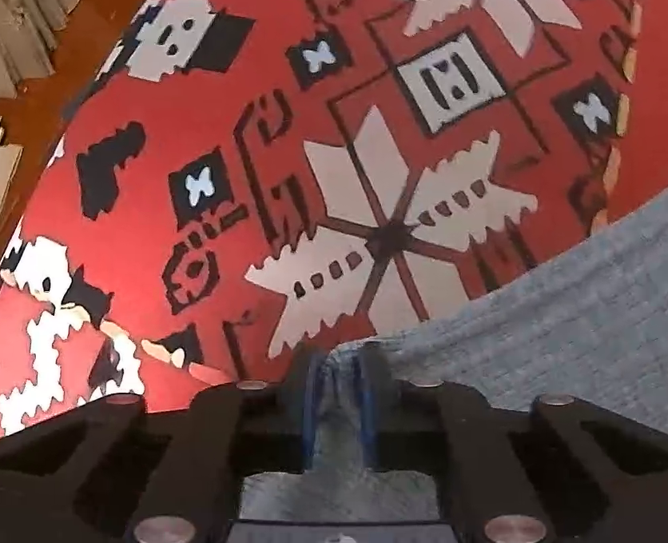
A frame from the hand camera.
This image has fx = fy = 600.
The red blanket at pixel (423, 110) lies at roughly 0.204 m from the camera.
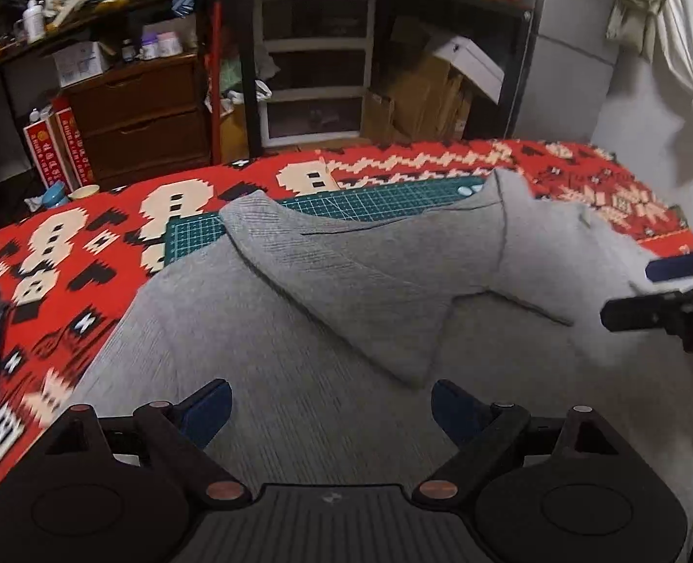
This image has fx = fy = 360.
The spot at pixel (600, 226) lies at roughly 0.301 m from the camera.
